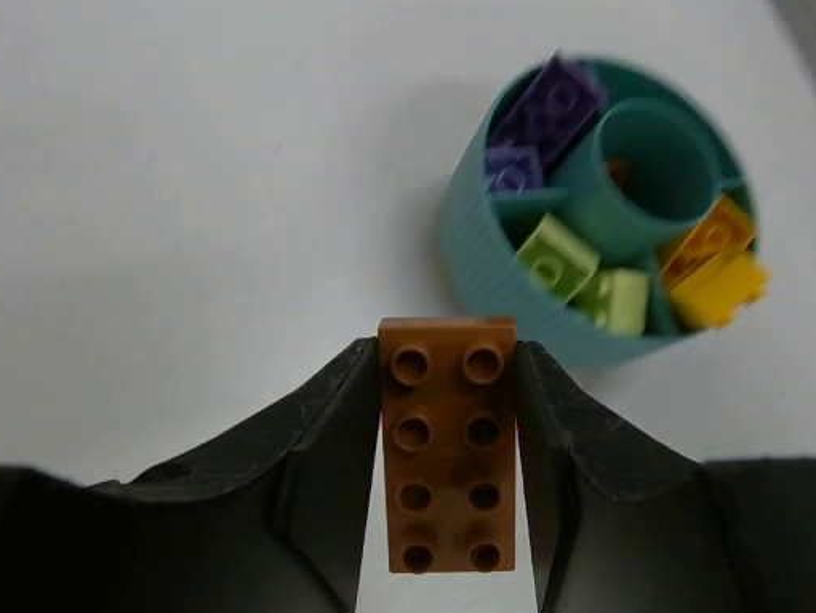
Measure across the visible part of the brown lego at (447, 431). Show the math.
Real size ≈ 6.1 cm
Edge pixels: (446, 320), (449, 571)
Size in pixels = √((449 - 446)² + (571 - 320)²) = 251 px
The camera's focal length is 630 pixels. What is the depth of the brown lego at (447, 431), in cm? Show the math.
Depth = focal length × real size / size in pixels = 630 × 6.1 / 251 = 15.3 cm
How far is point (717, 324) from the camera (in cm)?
25.8
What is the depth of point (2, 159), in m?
0.299
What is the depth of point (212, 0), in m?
0.364
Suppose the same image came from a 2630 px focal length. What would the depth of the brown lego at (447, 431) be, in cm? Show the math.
Depth = focal length × real size / size in pixels = 2630 × 6.1 / 251 = 63.9 cm
